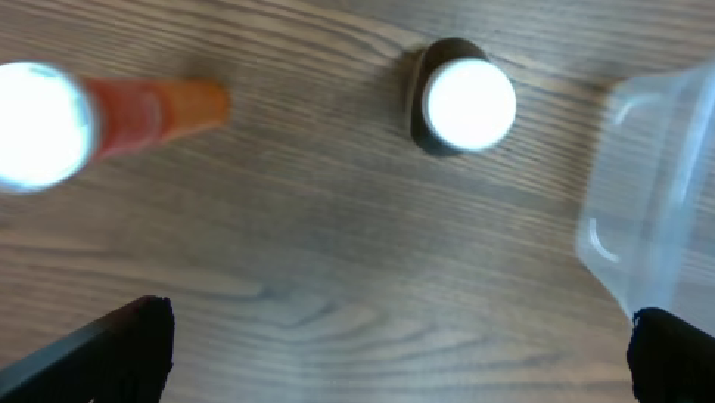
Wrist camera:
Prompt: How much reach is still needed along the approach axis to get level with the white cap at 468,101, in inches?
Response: The fingertips would come level with the white cap at 468,101 after a forward move of 3.0in.

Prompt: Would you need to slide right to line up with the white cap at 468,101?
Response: yes

